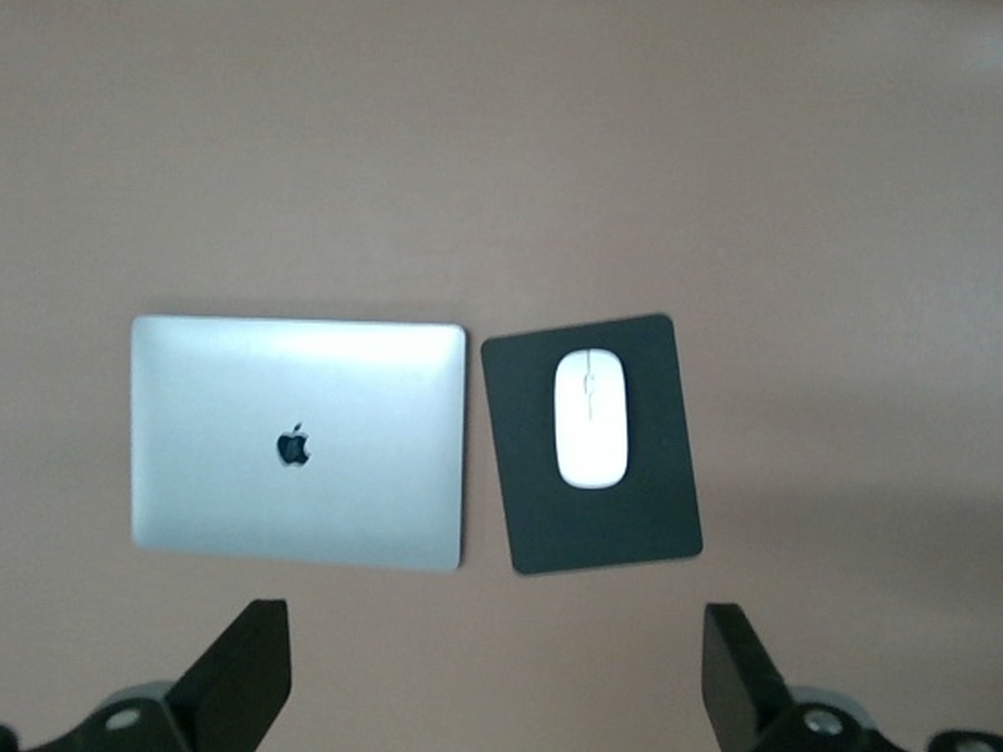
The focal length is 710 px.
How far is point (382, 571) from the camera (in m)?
0.622
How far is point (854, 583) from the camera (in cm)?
58.6
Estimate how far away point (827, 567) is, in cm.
58.7
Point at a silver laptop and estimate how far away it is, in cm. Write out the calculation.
Position in the image: (293, 438)
Edges: (132, 437), (463, 448)
Apparent size = √((463 − 132)² + (448 − 437)²) = 331 px
Real size ≈ 30.4 cm
Depth = focal length × real size ÷ apparent size = 710 × 30.4 ÷ 331 = 65.2 cm
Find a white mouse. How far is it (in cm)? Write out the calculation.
Position in the image: (589, 378)
Edges: (591, 349), (591, 487)
Apparent size = 487 − 349 = 138 px
Real size ≈ 11.4 cm
Depth = focal length × real size ÷ apparent size = 710 × 11.4 ÷ 138 = 58.7 cm
